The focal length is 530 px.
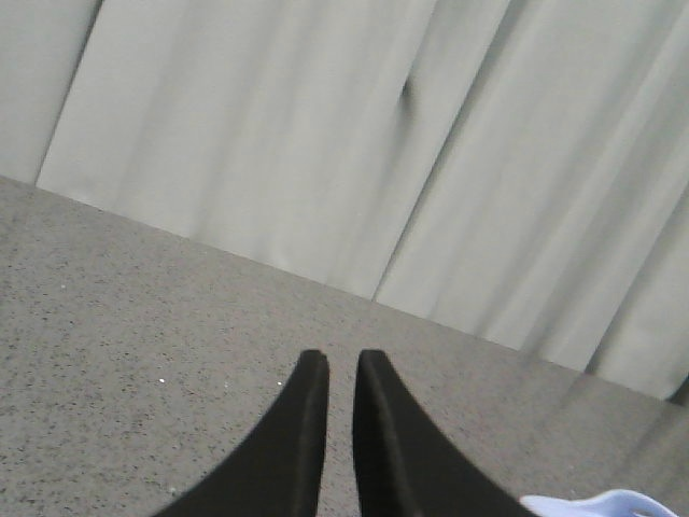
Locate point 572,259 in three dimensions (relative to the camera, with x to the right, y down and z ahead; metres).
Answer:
(0.327, 0.032, 0.769)

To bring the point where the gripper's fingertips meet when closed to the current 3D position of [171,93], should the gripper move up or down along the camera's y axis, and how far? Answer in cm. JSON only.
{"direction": "up", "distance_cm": 19.0}

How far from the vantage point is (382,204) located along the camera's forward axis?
2.273 ft

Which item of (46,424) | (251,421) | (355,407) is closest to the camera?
(355,407)

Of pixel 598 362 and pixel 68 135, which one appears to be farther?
pixel 598 362

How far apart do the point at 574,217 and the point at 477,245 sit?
13.5 centimetres

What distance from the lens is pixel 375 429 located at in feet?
0.28

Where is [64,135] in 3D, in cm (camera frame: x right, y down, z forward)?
(-30.4, -11.0, 57.9)

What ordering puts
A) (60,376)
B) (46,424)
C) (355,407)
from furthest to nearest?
(60,376)
(46,424)
(355,407)

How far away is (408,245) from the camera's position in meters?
0.71

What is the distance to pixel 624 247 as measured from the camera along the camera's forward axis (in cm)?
78.0

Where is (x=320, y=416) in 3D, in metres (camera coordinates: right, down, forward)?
(-0.004, 0.029, 0.086)

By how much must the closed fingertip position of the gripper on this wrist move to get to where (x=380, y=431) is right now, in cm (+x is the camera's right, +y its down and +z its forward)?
(0.6, -0.3, -3.4)

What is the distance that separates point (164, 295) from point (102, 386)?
14.7cm

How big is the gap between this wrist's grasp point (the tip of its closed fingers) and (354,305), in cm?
57.3

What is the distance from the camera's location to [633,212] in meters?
0.77

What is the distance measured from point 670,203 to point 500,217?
244 mm

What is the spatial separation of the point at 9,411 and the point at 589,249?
74.8cm

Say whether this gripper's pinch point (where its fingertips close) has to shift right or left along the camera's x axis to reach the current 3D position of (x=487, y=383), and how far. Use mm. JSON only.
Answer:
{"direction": "right", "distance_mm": 173}

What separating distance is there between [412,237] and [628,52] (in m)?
0.36

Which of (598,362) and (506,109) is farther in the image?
(598,362)

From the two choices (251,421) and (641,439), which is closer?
(251,421)

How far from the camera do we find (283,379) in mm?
469

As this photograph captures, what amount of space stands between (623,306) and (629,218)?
0.17 metres

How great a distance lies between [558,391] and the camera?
2.406 feet

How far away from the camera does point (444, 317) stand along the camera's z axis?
0.79 metres

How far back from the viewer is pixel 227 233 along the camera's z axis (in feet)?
2.23
